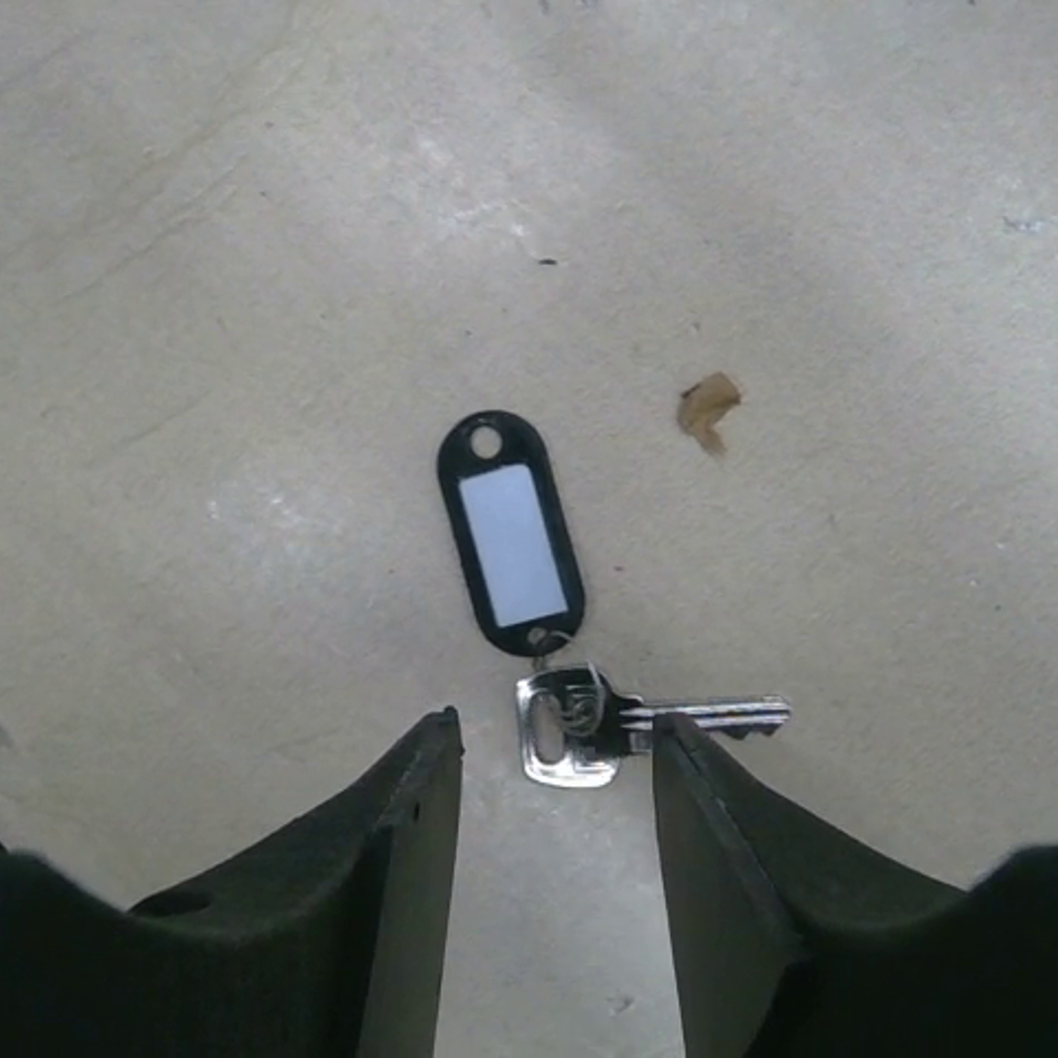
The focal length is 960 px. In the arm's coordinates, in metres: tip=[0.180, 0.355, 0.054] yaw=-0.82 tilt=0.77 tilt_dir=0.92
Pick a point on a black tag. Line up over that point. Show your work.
Black tag: pixel (494, 463)
Going straight down, the gripper lands at: (590, 665)
Error right in the picture ≈ -0.018 m
Error up in the picture ≈ 0.039 m
Picture right, in the arm's axes = (cos(yaw), sin(yaw)) = (cos(-0.82), sin(-0.82)) = (0.682, -0.731)
Picture up, in the arm's axes = (-sin(yaw), cos(yaw)) = (0.731, 0.682)
Move = error right * picture right + error up * picture up = -0.018 * (0.682, -0.731) + 0.039 * (0.731, 0.682) = (0.016, 0.040) m
New position = tip + move = (0.180, 0.355) + (0.016, 0.040) = (0.196, 0.395) m
Length of the move = sqrt(0.016^2 + 0.040^2) = 0.043 m
Lined up to begin with (within 0.02 m)? 0.043 >= 0.02, so no
